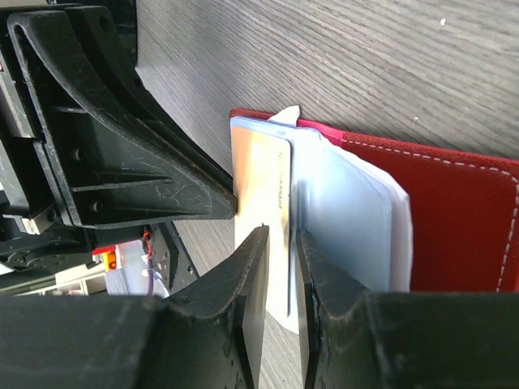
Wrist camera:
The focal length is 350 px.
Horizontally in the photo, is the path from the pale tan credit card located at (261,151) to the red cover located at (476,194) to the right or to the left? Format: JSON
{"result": "right"}
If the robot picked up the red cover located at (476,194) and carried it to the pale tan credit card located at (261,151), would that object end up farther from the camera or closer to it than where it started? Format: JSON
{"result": "farther"}
